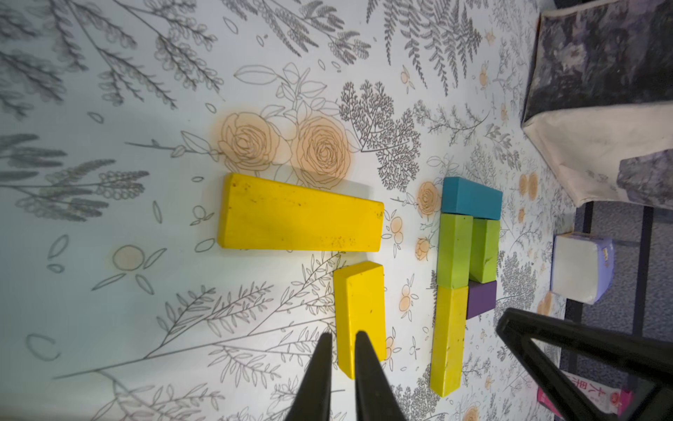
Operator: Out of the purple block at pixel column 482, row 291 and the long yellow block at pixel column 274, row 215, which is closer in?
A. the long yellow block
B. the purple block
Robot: A
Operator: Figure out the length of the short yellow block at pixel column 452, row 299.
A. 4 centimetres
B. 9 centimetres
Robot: B
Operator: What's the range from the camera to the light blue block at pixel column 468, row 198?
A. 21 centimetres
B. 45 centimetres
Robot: A
